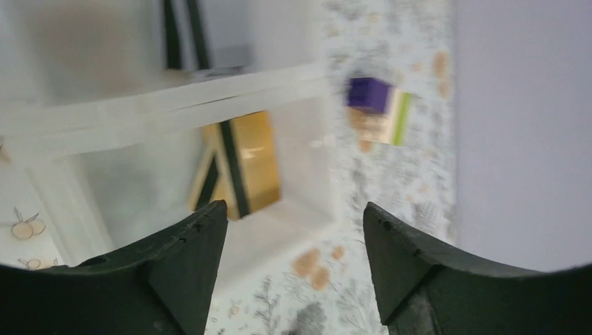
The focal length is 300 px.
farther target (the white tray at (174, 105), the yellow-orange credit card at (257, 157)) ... The yellow-orange credit card
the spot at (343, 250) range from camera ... 0.381 meters
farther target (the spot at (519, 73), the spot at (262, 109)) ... The spot at (519, 73)
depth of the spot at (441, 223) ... 0.558 meters
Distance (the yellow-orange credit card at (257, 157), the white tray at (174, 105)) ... 0.119 meters
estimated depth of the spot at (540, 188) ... 0.462 meters
